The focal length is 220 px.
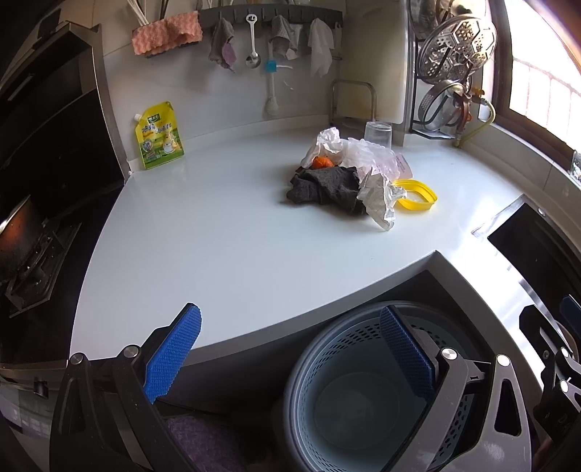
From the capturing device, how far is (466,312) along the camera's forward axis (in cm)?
20.5

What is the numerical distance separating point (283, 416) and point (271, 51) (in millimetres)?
781

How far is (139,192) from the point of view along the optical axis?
415mm

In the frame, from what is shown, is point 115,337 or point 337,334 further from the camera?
point 337,334

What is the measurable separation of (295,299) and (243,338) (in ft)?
0.20

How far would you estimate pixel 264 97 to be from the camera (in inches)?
22.13

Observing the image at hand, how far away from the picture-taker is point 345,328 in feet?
0.85

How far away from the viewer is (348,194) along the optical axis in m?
0.29

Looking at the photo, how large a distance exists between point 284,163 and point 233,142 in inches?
10.03

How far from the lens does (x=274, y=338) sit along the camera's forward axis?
0.686 feet

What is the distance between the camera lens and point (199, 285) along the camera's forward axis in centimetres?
22.4

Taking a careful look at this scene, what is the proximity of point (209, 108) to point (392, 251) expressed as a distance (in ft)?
1.97

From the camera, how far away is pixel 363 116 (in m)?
0.52

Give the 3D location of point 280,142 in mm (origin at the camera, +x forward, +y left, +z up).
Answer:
(554, 26, 269)

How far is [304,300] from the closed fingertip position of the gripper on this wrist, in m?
0.08

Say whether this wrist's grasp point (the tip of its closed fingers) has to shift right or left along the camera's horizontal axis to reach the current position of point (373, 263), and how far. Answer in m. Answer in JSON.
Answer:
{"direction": "right", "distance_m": 0.092}

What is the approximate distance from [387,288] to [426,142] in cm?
55.8

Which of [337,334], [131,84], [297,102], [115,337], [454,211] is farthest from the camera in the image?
[297,102]

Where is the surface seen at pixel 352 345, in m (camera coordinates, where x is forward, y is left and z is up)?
(0.312, -0.097, -0.160)

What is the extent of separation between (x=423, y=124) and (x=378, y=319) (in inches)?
20.51

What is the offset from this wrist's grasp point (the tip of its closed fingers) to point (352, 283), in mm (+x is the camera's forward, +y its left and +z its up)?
(87, -62, -7)

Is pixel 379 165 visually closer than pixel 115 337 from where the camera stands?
No

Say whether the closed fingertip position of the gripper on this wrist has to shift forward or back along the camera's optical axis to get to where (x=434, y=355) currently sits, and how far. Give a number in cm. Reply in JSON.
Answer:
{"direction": "back", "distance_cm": 6.7}

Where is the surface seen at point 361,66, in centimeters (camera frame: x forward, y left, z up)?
(45.5, -19.7, 49.1)

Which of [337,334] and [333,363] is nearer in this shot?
[337,334]

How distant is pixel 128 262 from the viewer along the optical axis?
254 mm

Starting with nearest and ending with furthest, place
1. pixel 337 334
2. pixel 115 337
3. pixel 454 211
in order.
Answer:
1. pixel 115 337
2. pixel 337 334
3. pixel 454 211
